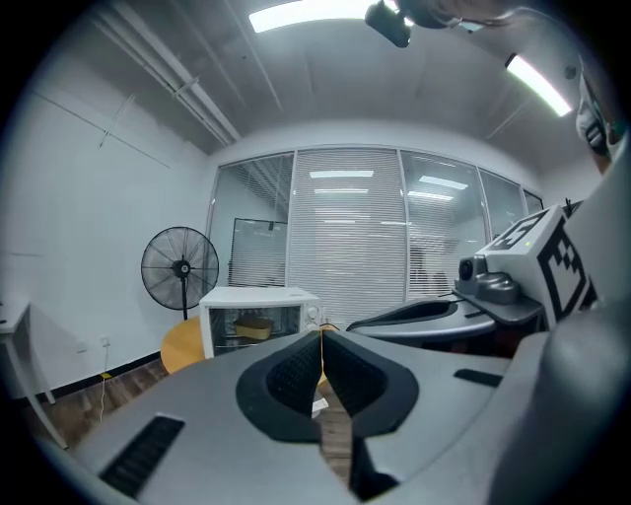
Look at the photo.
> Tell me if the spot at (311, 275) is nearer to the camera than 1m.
No
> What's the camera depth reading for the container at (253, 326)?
0.53m
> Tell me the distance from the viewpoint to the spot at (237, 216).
1.54m
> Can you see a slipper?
No
